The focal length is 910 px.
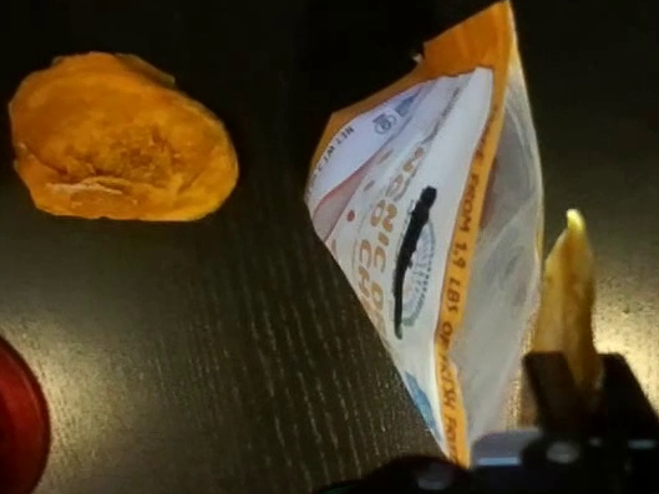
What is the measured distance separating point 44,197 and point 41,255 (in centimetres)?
2.9

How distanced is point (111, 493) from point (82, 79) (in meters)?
0.20

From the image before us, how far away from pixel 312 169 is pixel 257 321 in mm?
81

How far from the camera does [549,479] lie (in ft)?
0.38

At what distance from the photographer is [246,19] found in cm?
40.5

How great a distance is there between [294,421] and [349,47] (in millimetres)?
176

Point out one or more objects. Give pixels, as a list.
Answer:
- flat yellow-orange dried slice (569, 286)

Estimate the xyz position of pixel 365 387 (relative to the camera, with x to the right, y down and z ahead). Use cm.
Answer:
(1.7, 6.7, 43.2)

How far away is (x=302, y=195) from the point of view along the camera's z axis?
41.7 cm

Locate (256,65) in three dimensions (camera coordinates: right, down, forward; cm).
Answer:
(-3.1, -7.9, 40.8)

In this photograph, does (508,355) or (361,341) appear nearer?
(508,355)

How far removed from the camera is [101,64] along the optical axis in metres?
0.41

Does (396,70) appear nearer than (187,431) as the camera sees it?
Yes

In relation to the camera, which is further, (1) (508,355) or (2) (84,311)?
(2) (84,311)

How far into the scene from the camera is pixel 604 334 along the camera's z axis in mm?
415

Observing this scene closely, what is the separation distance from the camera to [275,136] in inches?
16.28

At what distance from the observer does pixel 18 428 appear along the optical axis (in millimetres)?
454

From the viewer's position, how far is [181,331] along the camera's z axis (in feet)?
1.43
